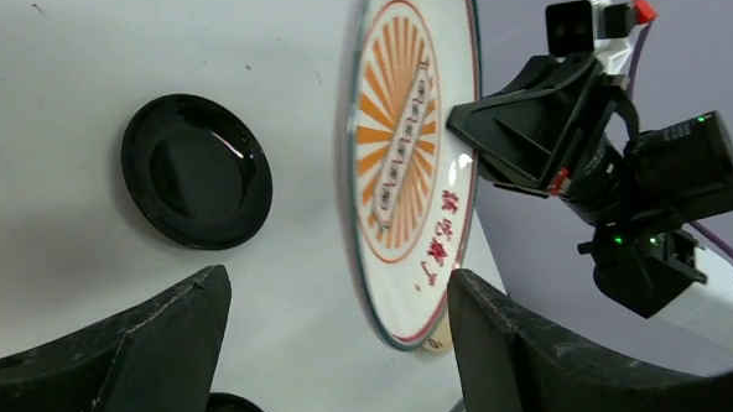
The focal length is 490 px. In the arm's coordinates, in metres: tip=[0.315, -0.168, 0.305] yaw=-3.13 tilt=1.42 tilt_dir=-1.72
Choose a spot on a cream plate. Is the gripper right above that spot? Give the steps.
Cream plate: pixel (405, 175)
Where the gripper would land: (46, 377)
Error right in the picture ≈ 0.071 m
Error up in the picture ≈ 0.080 m
Picture right, in the arm's axes = (cos(yaw), sin(yaw)) = (cos(-3.13), sin(-3.13)) = (-1.000, -0.012)
Picture up, in the arm's axes = (-sin(yaw), cos(yaw)) = (0.012, -1.000)
Move = error right * picture right + error up * picture up = 0.071 * (-1.000, -0.012) + 0.080 * (0.012, -1.000) = (-0.070, -0.081) m
Goal = tip + move = (0.315, -0.168) + (-0.070, -0.081) = (0.245, -0.249) m
Distance to move = sqrt((-0.070)^2 + (-0.081)^2) = 0.107 m
Lined up (within 0.02 m)? 0.107 >= 0.02, so no
